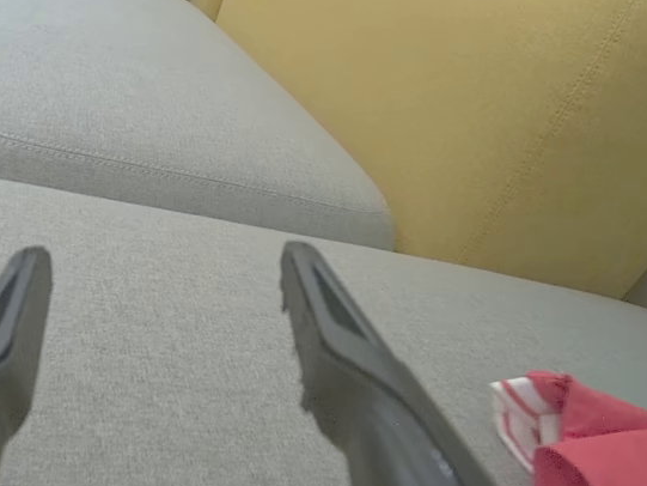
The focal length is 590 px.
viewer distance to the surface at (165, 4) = 124.5 cm
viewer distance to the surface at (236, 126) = 67.9 cm
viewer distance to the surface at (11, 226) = 31.1 cm
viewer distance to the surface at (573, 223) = 75.8 cm
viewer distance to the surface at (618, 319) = 63.4 cm
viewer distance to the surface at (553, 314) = 54.8 cm
